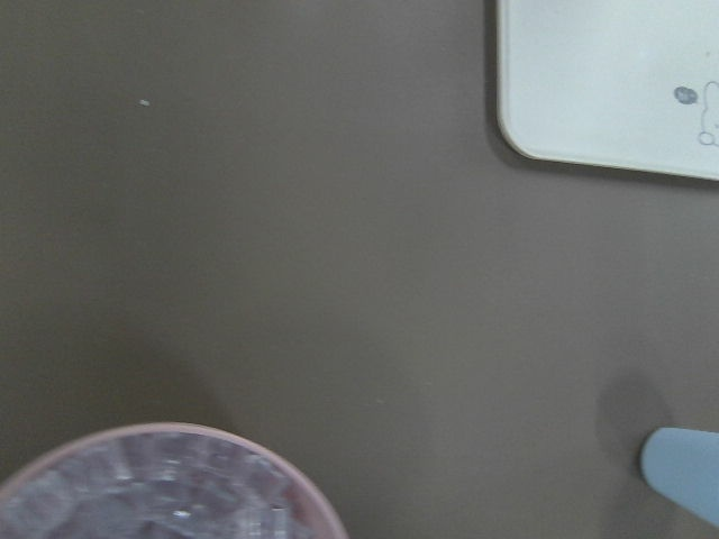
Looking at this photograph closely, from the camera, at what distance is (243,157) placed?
367 mm

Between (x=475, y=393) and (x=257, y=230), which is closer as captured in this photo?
(x=257, y=230)

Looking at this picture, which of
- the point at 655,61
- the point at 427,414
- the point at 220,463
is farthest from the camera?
the point at 655,61

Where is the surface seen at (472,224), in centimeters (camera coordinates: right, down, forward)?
(9.0, -3.9, 41.7)

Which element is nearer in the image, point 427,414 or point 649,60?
point 427,414

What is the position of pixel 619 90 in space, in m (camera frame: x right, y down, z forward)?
(0.230, -0.162, 0.463)

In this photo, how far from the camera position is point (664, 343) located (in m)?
0.468

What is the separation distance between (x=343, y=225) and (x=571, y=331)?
0.706 ft

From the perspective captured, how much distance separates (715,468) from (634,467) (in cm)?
7.3

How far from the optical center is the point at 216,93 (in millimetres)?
364

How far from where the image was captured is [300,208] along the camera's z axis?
378mm

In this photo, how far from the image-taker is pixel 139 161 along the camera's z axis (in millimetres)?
348

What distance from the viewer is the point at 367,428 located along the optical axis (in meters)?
0.386

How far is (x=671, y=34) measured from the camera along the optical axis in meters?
0.484

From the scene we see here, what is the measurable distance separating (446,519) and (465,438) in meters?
0.063

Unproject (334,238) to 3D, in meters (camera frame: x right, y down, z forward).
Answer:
(-0.019, -0.025, 0.384)

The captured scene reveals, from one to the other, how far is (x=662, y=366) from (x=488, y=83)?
0.962 ft

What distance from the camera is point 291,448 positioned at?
369 mm

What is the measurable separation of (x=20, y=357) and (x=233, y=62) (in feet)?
0.784

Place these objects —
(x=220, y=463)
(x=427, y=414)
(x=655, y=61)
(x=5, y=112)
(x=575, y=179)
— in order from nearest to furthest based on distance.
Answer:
1. (x=220, y=463)
2. (x=5, y=112)
3. (x=427, y=414)
4. (x=575, y=179)
5. (x=655, y=61)

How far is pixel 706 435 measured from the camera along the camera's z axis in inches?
16.57

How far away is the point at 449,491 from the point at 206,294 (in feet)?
0.777

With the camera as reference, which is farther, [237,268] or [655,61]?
[655,61]
